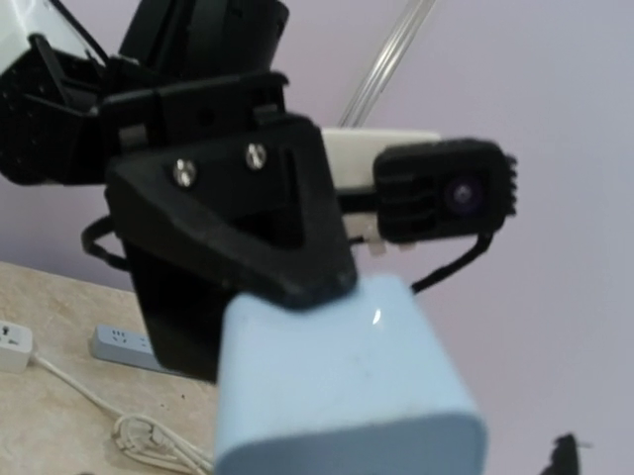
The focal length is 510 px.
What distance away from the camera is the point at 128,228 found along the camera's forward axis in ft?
0.434

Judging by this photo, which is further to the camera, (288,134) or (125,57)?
(125,57)

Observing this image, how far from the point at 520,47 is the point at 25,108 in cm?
74.8

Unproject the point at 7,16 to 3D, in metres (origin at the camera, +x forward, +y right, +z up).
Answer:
(0.228, -0.159, 0.116)

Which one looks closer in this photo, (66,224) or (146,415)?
(146,415)

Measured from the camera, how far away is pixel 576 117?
2.150 feet

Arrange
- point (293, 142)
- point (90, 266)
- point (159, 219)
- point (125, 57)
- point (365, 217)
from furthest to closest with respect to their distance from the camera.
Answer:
point (90, 266), point (125, 57), point (365, 217), point (293, 142), point (159, 219)

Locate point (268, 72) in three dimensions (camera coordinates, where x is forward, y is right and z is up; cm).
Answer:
(16.4, -1.4, 5.5)

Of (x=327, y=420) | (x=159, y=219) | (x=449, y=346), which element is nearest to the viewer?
(x=327, y=420)

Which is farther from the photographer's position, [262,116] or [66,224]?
[66,224]

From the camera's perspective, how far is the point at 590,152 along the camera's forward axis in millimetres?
629

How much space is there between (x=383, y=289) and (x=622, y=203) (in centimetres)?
62.1

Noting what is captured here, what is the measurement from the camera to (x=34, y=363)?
527mm

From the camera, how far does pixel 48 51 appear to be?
0.230 m

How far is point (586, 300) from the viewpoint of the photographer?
586 mm

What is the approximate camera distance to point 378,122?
0.924 metres

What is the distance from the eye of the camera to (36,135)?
222 millimetres

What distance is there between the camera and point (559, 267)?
0.624m

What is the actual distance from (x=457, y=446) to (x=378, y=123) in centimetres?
89.4

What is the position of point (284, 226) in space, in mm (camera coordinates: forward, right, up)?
(165, -9, 4)

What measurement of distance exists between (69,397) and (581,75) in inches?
31.19

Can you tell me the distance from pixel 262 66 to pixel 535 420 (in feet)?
1.851

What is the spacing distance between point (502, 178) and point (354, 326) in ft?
0.388
